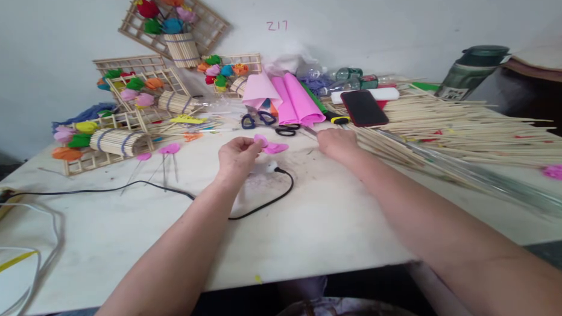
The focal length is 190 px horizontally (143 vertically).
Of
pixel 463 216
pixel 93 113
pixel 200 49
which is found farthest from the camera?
pixel 93 113

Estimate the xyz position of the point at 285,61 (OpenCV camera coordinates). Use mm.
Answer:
(13, -392, 537)

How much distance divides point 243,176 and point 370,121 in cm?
37.9

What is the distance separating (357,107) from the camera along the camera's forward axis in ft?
1.672

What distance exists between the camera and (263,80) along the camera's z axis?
501mm

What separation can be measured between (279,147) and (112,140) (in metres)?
0.382

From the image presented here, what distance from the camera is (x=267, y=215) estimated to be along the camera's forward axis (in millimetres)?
319

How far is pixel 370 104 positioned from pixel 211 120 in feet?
1.464

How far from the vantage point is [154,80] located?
47.7 cm

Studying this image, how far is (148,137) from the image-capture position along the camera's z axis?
0.456m

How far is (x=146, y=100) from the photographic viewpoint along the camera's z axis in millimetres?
457

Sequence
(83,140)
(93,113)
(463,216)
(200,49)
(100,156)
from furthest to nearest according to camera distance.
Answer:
(93,113)
(200,49)
(100,156)
(83,140)
(463,216)

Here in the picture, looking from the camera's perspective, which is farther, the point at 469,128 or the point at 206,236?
the point at 469,128

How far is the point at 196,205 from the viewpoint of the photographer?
24.9 centimetres

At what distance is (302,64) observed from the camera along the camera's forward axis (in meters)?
0.594

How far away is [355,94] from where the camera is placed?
528 millimetres

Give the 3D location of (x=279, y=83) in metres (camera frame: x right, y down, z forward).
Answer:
(-0.006, -0.315, 0.570)

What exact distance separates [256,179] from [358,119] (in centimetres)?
33.2

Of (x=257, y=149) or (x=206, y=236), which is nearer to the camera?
(x=206, y=236)

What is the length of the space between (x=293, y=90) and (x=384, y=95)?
0.823ft

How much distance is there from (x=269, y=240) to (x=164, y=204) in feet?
0.666

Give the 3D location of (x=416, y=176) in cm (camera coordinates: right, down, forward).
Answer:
(24.1, 4.2, 37.3)

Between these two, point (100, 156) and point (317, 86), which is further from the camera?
point (317, 86)
